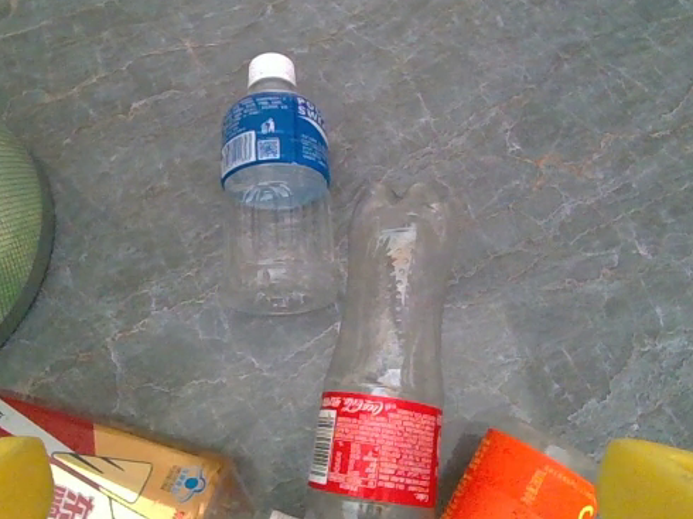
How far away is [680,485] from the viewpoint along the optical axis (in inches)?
2.98

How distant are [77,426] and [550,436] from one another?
0.228 meters

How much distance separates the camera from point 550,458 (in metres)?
0.249

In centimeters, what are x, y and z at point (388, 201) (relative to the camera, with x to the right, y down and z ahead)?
(2.2, -3.1, 29.8)

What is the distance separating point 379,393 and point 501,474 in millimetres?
65

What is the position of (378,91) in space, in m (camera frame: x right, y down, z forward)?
(0.022, -0.119, 0.390)

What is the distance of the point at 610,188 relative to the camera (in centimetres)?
36.3

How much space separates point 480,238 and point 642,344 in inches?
4.38

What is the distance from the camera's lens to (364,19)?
412mm

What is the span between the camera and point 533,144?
1.228ft

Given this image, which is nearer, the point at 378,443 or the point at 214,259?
the point at 378,443

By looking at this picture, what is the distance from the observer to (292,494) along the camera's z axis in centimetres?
30.1

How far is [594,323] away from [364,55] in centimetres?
23.9

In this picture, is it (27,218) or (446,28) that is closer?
(27,218)

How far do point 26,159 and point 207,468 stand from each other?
22.9 centimetres

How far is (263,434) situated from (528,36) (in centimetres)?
33.1

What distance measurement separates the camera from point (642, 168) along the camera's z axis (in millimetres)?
367

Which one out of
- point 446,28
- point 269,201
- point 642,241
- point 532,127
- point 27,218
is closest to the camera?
point 269,201

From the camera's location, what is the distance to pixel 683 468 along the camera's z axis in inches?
3.19

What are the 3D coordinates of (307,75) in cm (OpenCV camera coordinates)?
(-2.8, -13.2, 39.5)

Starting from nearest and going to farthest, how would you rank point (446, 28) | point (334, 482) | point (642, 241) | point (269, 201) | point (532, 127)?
point (334, 482)
point (269, 201)
point (642, 241)
point (532, 127)
point (446, 28)

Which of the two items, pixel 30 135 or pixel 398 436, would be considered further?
pixel 30 135

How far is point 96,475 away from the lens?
0.244m
